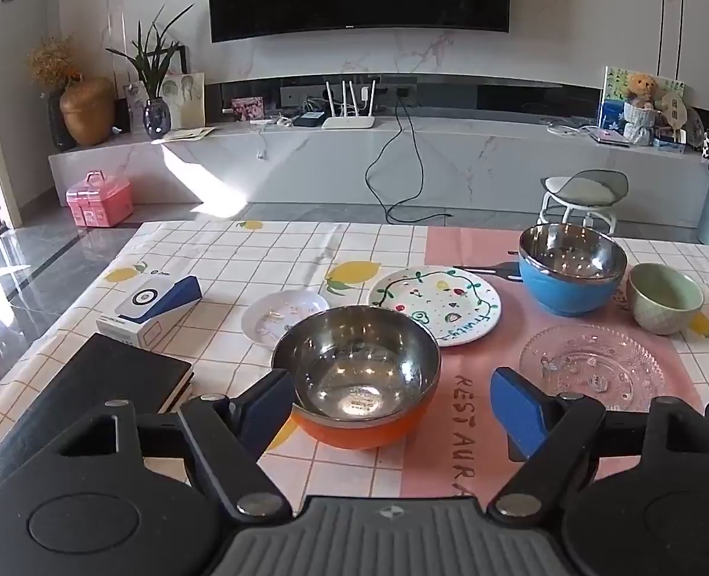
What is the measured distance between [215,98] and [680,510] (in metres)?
2.12

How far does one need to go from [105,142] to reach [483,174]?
179.9 centimetres

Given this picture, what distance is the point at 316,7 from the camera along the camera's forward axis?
4.728 ft

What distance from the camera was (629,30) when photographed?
129.8cm

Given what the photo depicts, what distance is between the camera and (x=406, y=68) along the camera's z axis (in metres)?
1.61

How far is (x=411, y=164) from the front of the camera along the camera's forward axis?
1584 millimetres

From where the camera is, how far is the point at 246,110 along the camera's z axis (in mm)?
1835

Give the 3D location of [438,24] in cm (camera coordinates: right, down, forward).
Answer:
(29.7, -97.5, 139.9)

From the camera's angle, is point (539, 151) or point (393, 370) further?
point (539, 151)

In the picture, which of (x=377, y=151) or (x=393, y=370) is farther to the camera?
(x=377, y=151)

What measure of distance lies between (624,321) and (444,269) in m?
0.23

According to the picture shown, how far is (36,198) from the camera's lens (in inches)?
77.71

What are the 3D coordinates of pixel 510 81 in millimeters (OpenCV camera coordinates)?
(620, -831, 1554)

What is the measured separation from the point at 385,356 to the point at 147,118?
1885 millimetres

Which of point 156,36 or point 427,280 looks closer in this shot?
point 427,280

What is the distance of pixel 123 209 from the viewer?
177.5 cm

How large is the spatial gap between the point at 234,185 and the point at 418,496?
168.8 cm

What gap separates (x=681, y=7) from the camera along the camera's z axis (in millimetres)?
1164

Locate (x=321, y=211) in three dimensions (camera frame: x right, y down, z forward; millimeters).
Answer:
(-130, -295, 1691)

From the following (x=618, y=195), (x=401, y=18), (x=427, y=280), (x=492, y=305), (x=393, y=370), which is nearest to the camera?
(x=393, y=370)

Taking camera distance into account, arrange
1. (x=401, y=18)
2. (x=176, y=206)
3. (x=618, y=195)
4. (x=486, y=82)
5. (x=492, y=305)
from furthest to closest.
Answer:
(x=176, y=206) → (x=486, y=82) → (x=401, y=18) → (x=618, y=195) → (x=492, y=305)

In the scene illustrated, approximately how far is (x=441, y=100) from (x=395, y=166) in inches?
15.03

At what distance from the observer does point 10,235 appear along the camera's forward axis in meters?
1.88
